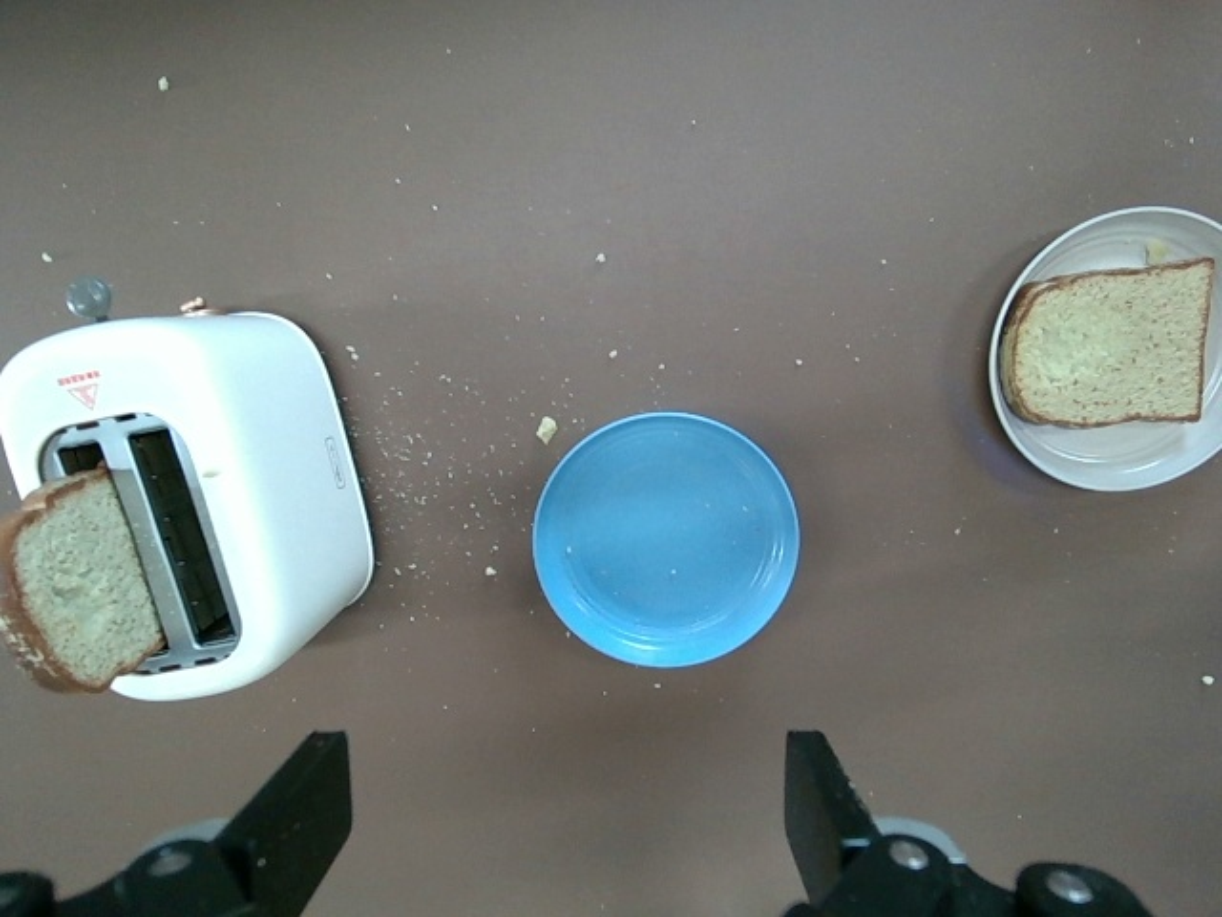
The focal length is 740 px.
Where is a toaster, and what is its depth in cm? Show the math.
Pixel: (205, 409)
Edge pixels: (134, 317), (255, 679)
Apparent span = √((255 - 134)² + (679 - 317)²) = 382 px
Physical span ≈ 21.5 cm
Distance = focal length · physical span / apparent span = 740 · 21.5 / 382 = 41.6 cm
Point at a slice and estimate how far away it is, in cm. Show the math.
Pixel: (1100, 344)
Edge pixels: (1104, 272), (1113, 422)
Apparent span = √((1113 - 1104)² + (422 - 272)²) = 150 px
Physical span ≈ 10.6 cm
Distance = focal length · physical span / apparent span = 740 · 10.6 / 150 = 52.3 cm
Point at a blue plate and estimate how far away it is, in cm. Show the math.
Pixel: (669, 516)
Edge pixels: (533, 539), (799, 539)
Apparent span = 799 - 533 = 266 px
Physical span ≈ 19.7 cm
Distance = focal length · physical span / apparent span = 740 · 19.7 / 266 = 54.8 cm
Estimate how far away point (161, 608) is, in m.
0.43
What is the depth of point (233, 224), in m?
0.53
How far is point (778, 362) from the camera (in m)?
0.54
